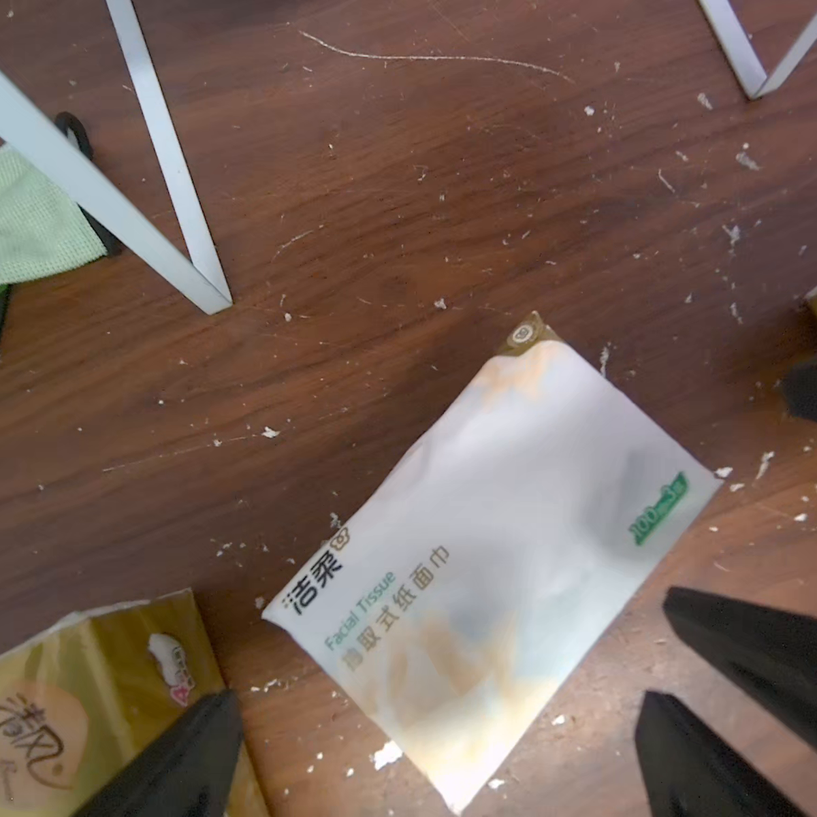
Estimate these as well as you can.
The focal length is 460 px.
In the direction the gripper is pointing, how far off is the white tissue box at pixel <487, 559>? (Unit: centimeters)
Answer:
4.9 centimeters
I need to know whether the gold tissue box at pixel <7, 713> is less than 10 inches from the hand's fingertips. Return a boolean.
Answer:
True
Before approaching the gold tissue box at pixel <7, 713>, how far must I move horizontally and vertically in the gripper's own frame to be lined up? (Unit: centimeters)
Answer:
Left by 11.1 centimeters; down by 2.6 centimeters
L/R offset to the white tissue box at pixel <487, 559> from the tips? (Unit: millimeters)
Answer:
Right by 19 millimeters
